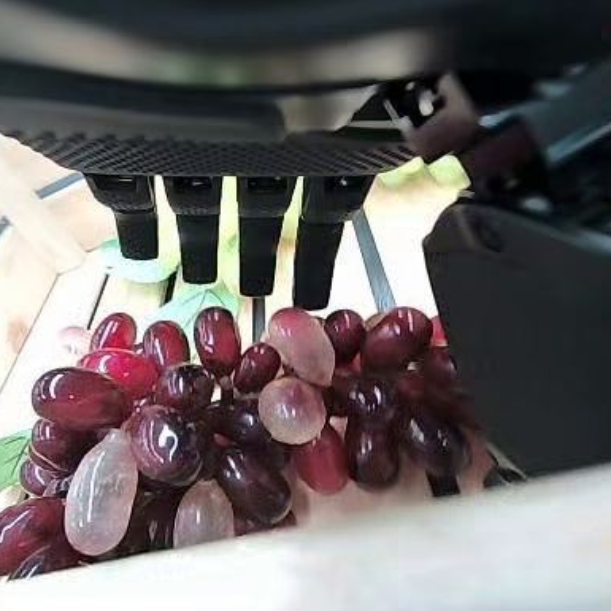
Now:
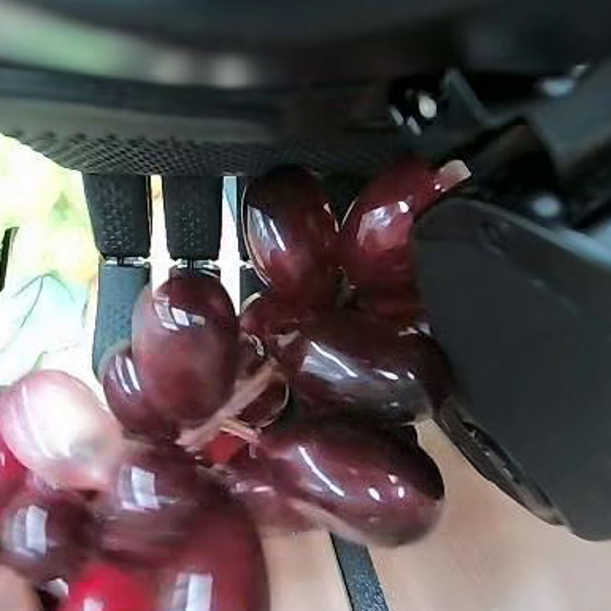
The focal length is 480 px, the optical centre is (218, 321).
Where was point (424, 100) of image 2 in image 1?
on the gripper
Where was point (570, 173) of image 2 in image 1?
on the gripper
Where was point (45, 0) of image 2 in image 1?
on the gripper
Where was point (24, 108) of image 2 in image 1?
on the gripper
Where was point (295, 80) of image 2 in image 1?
on the gripper
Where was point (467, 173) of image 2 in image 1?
on the gripper
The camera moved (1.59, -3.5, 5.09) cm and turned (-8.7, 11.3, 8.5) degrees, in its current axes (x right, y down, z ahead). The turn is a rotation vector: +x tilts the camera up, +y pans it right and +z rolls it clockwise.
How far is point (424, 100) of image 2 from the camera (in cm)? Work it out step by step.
Same point in image 1: it moves with the camera, so can't triangulate
Estimated depth ≈ 5.5 cm
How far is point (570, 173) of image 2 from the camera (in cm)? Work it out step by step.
Same point in image 1: it moves with the camera, so can't triangulate
Estimated depth ≈ 5.0 cm
